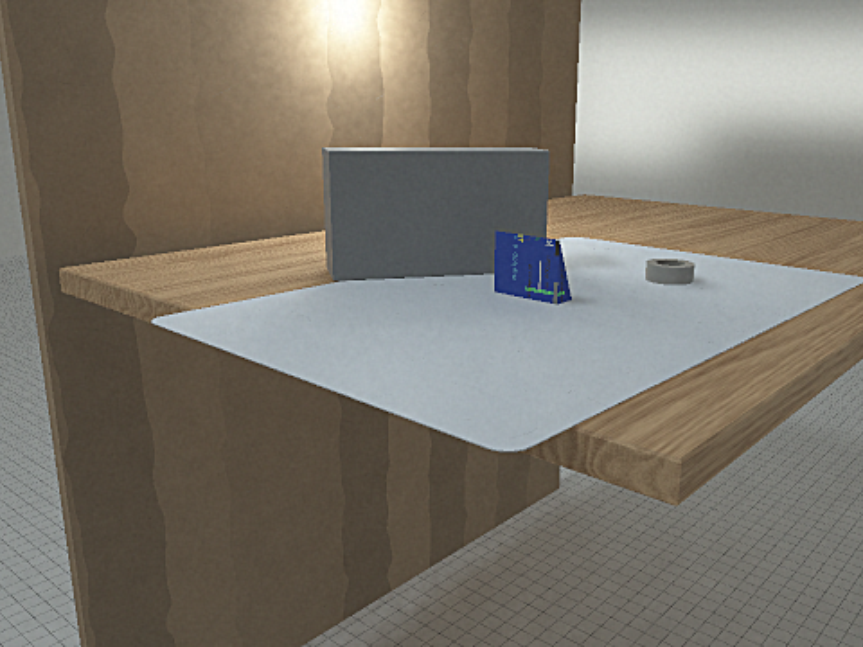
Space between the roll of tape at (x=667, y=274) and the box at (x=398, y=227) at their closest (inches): 4.4
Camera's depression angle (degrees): 15
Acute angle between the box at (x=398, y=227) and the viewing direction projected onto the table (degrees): 77
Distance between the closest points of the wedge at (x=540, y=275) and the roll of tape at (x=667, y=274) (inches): 5.1
